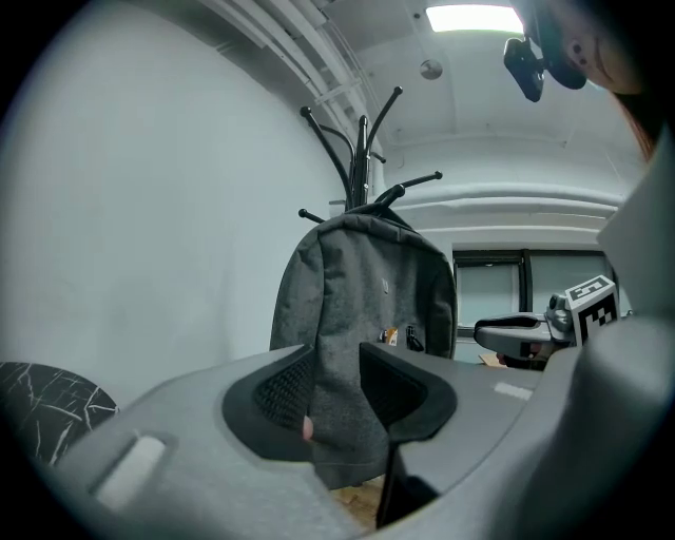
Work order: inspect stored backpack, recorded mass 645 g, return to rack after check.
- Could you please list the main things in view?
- Backpack, coat rack, grippers, window, ceiling light
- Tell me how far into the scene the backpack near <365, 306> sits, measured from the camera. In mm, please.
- 207 millimeters
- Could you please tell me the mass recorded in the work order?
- 645 g
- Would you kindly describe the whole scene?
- A wide-angle view from a gripper shows a grey backpack hanging on a black coat rack beside a plain pale wall. A second gripper with a black-and-white marker is on the right, in front of a dark-framed window. Pipes run along the ceiling near a bright light, and part of a person can be seen at the upper right.
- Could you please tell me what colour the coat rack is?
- The coat rack is black.
